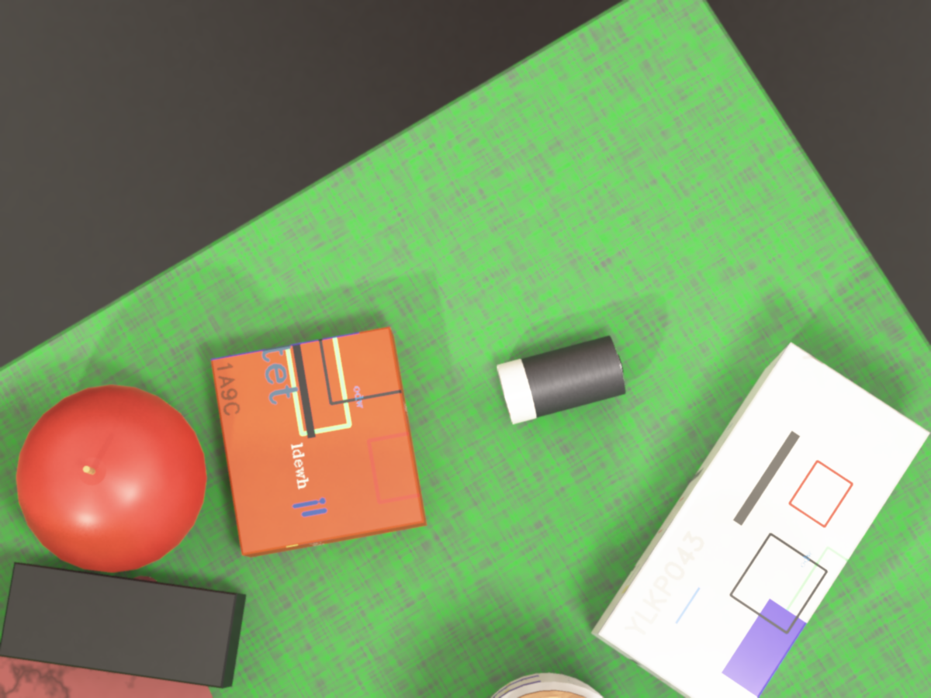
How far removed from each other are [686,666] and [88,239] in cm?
108.4

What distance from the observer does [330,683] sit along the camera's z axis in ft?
2.566

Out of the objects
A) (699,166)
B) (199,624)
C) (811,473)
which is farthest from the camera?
(699,166)

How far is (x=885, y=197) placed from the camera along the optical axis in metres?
1.658

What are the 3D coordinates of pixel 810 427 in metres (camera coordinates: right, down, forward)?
(0.133, 0.030, 0.714)

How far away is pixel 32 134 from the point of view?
5.546ft

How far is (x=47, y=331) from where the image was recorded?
5.456 ft

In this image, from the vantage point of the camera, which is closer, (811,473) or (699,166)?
(811,473)

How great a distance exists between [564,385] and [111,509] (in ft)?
0.631

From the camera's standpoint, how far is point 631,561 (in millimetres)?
786

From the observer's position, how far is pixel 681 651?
0.703 meters

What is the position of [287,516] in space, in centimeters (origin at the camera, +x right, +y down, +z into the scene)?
(-7.4, 7.0, 76.6)

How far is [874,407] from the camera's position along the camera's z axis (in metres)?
0.714

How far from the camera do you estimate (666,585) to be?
2.317 feet

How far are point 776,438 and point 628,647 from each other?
3.89 inches

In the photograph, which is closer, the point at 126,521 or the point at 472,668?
the point at 126,521

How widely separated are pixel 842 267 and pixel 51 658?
1.225ft
